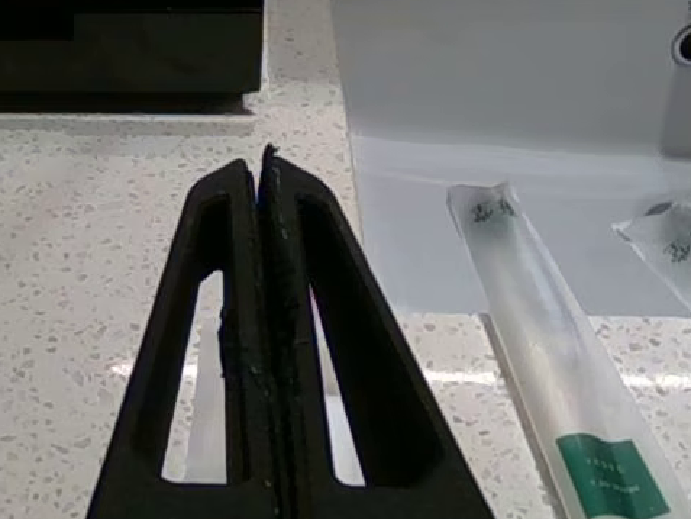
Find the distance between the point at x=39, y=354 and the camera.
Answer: Approximately 336 millimeters.
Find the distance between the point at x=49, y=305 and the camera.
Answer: Approximately 355 millimeters.
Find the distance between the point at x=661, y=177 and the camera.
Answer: Approximately 681 millimeters.
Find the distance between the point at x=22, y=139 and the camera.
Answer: Approximately 428 millimeters.
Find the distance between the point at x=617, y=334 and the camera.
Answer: Approximately 372 millimeters.
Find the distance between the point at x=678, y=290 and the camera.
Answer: Approximately 387 millimeters.
